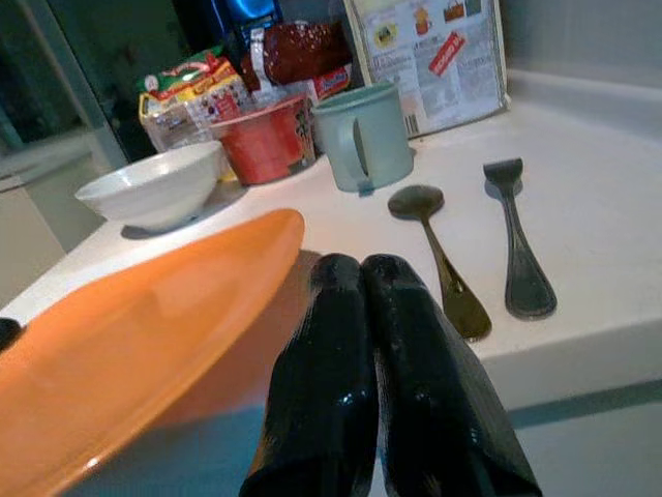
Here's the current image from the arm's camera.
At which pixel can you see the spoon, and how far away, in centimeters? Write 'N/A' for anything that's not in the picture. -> x=438, y=251, 23.6 cm
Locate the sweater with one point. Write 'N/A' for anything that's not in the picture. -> N/A
